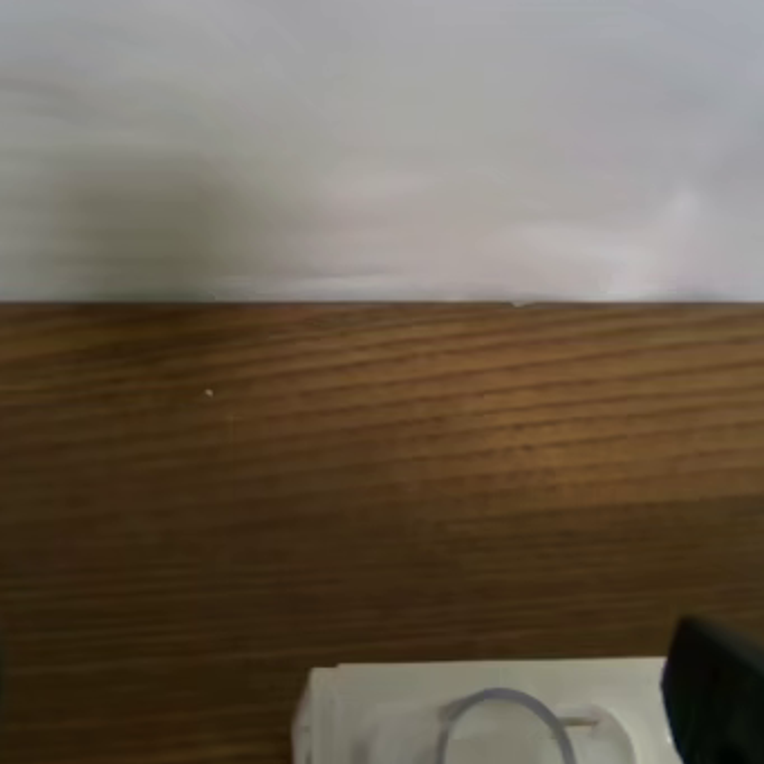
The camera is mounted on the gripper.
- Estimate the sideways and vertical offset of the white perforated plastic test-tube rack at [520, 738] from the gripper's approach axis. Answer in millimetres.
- Move 32 mm right and 32 mm down.
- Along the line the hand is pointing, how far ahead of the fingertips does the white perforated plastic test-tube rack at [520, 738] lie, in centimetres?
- Roughly 1.3 cm.
